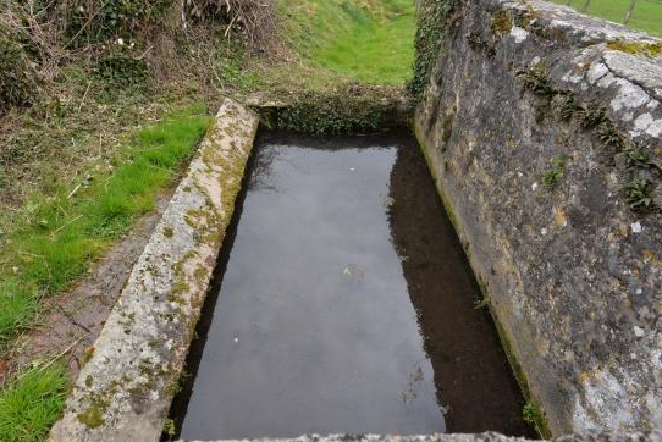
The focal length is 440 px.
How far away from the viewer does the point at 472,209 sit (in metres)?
5.48

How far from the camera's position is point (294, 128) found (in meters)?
8.17

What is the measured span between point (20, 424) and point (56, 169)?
3.25 m

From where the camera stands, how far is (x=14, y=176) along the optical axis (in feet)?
15.8

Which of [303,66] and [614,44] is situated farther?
[303,66]

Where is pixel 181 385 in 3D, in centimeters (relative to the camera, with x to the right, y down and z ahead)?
(-125, 137, 366)

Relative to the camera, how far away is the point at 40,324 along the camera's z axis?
3583 mm

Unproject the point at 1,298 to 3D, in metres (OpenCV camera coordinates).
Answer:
(-2.78, 0.65, 3.61)

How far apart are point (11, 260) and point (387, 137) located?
248 inches

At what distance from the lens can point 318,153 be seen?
7667 mm

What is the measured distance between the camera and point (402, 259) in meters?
5.53

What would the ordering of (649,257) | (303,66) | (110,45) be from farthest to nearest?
1. (303,66)
2. (110,45)
3. (649,257)

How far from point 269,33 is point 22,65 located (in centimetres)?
607

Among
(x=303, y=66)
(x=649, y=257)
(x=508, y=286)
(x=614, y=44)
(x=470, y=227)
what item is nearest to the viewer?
(x=649, y=257)

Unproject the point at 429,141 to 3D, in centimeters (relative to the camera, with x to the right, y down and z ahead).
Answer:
(163, -134, 744)

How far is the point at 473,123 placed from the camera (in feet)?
18.8

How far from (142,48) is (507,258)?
6.63 m

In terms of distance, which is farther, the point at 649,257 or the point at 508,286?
the point at 508,286

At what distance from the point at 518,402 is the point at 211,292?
3102 millimetres

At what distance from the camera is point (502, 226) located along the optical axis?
4717 millimetres

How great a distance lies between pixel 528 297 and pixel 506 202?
1.06 metres

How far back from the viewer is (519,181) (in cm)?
449

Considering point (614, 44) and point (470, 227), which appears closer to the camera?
point (614, 44)
